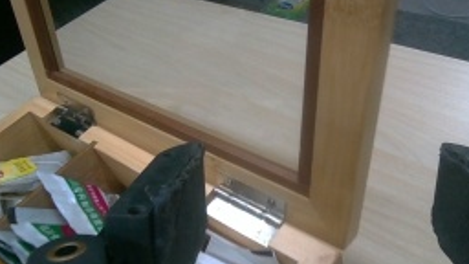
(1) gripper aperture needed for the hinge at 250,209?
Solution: approx. 2.0 centimeters
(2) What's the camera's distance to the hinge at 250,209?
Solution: approx. 17.5 centimeters
